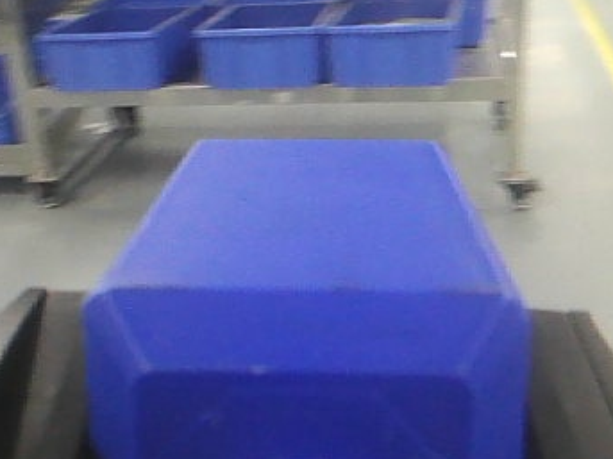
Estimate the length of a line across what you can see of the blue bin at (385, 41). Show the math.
Physical size ≈ 33.5 cm
Opposite edges: (327, 41), (456, 41)
Size in the image = 456 - 327 = 129 px
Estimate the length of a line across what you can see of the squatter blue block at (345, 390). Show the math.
Physical size ≈ 4.3 cm
Opposite edges: (90, 390), (526, 390)
Size in the image = 526 - 90 = 436 px
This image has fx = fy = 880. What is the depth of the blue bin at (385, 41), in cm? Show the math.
Distance = focal length * physical size / size in the image = 880 * 33.5 / 129 = 228.5 cm
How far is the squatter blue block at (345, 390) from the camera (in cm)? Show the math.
Distance = focal length * physical size / size in the image = 880 * 4.3 / 436 = 8.7 cm
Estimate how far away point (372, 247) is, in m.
0.094
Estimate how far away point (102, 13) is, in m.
2.937
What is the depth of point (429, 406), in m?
0.079
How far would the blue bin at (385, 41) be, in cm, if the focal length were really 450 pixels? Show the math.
Distance = focal length * physical size / size in the image = 450 * 33.5 / 129 = 116.9 cm
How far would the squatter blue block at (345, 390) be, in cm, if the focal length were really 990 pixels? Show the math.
Distance = focal length * physical size / size in the image = 990 * 4.3 / 436 = 9.8 cm
